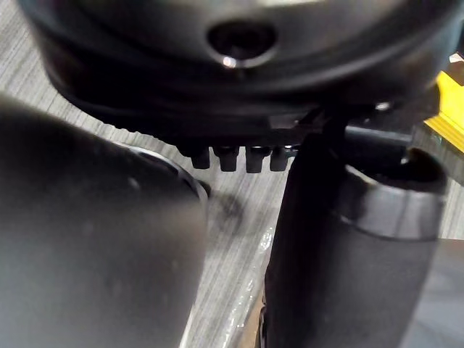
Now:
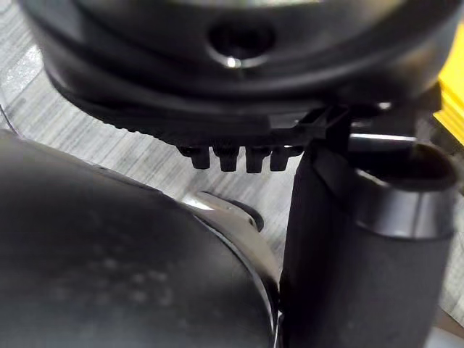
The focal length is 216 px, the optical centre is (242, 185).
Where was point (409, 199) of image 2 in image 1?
moved
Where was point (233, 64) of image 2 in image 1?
moved
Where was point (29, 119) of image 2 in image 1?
out of view
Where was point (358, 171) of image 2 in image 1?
on the gripper
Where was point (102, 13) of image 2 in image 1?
on the gripper
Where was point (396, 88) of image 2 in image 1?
on the gripper
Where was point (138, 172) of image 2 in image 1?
hidden
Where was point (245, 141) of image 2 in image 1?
on the gripper
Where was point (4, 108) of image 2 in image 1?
out of view
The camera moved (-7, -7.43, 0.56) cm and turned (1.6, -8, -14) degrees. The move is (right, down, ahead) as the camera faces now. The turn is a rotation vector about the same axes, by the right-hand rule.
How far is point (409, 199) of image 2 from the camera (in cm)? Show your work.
Match in image 1: it moved, so can't triangulate
Depth by eye ≈ 3.9 cm
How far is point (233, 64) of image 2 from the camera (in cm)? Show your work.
Match in image 1: it moved, so can't triangulate
Depth by eye ≈ 4.3 cm
